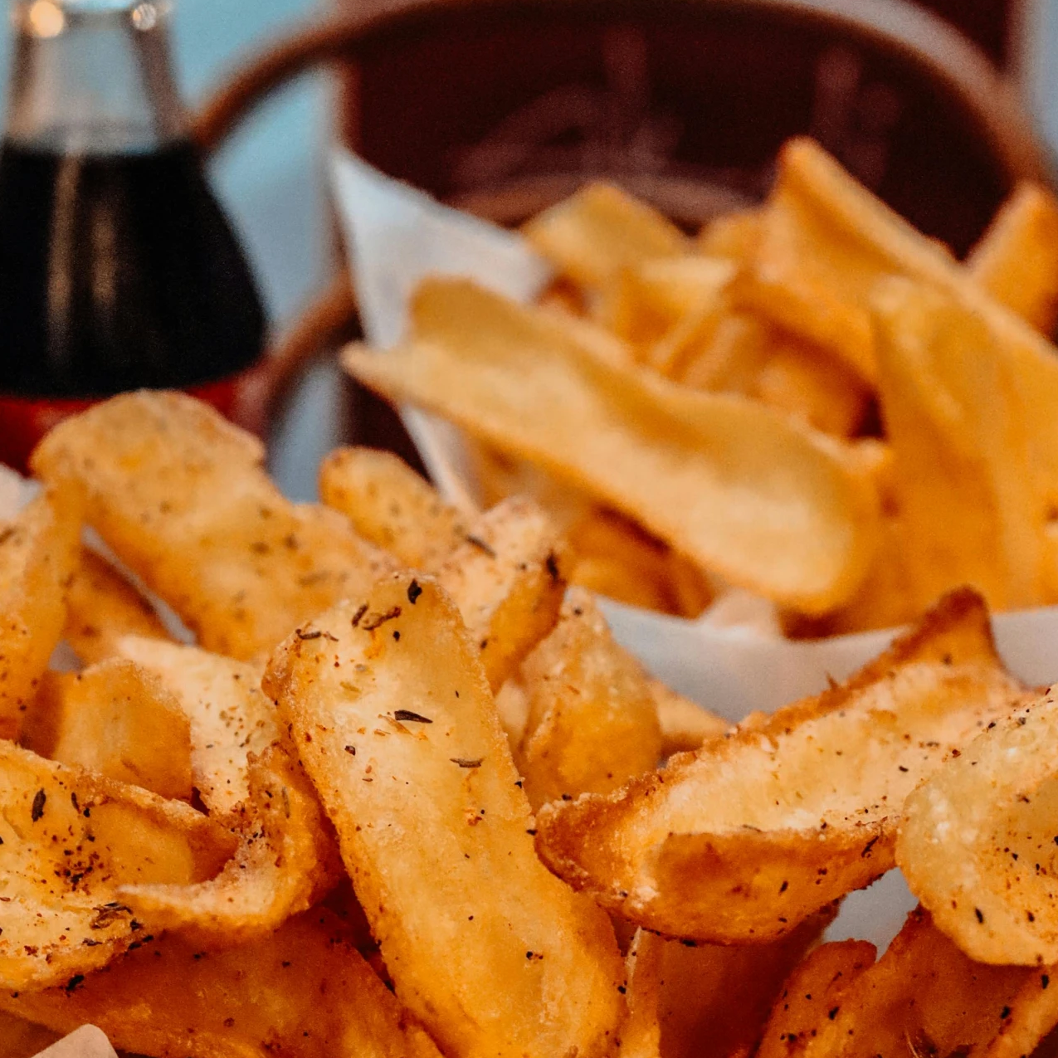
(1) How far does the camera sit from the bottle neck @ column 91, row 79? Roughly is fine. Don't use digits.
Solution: fifty-two centimetres
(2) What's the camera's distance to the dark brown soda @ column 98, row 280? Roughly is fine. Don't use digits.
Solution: fifty-one centimetres
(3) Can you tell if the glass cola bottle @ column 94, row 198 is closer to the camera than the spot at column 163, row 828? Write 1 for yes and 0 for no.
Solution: 0
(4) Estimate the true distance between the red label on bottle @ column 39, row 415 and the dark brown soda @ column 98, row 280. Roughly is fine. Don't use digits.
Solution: three centimetres
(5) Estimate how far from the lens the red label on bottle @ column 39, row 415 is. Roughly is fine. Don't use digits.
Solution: forty-nine centimetres
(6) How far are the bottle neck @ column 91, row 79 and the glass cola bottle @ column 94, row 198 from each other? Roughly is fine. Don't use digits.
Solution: two centimetres
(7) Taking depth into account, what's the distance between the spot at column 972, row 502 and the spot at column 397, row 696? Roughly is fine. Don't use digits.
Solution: thirteen centimetres
